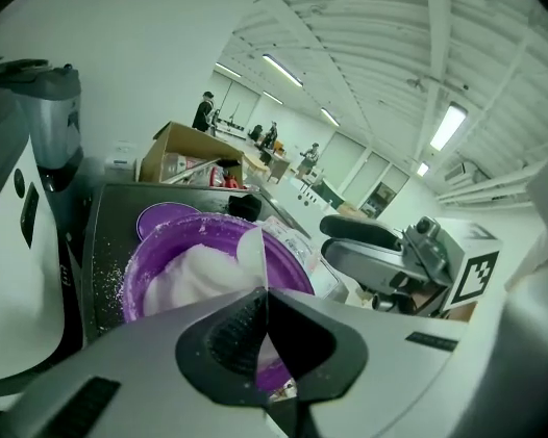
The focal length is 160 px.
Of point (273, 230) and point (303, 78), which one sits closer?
point (273, 230)

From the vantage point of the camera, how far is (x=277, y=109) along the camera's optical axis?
4603 millimetres

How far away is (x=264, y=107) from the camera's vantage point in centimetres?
444.4

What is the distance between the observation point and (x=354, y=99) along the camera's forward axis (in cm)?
260.3

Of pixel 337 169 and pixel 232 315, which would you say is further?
pixel 337 169

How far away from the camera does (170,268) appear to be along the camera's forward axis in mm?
153

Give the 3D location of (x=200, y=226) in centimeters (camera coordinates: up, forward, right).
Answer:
(-0.9, 16.5, -8.2)

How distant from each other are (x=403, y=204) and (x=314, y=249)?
215.73 inches

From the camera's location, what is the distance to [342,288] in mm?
464

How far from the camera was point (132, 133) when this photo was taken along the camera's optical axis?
2.749 feet

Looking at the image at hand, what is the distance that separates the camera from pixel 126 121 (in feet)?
2.42

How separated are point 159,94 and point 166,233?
4.293 feet

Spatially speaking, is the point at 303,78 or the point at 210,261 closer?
the point at 210,261

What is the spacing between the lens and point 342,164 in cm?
521.8

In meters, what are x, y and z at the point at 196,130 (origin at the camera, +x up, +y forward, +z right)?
(0.477, 0.717, -0.414)

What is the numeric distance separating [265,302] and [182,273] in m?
0.11

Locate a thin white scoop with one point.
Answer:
(253, 257)

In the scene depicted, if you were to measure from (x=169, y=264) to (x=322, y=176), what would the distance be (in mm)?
5748
